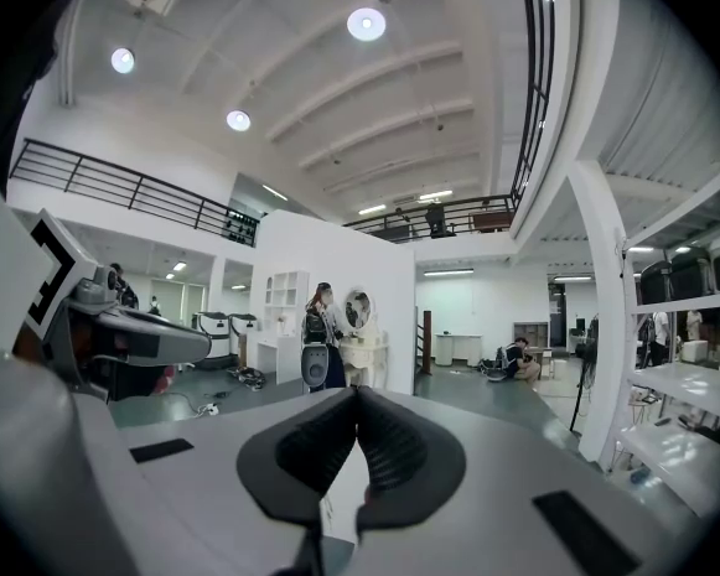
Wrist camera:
Tell me the distance from the viewpoint to point (233,318).
Answer: From where the picture was taken, point (233,318) is about 11.0ft away.
point (400,124) further than 26ft from cam
Answer: no
Less than 10ft from the camera: is that where point (245,207) is?
Answer: no
How far off is point (513,227) from whoever took this picture?
Answer: Relative to the camera, point (513,227) sits at a depth of 9.2ft.
Range to point (470,286)?
Answer: Point (470,286) lies at roughly 14.3ft from the camera.
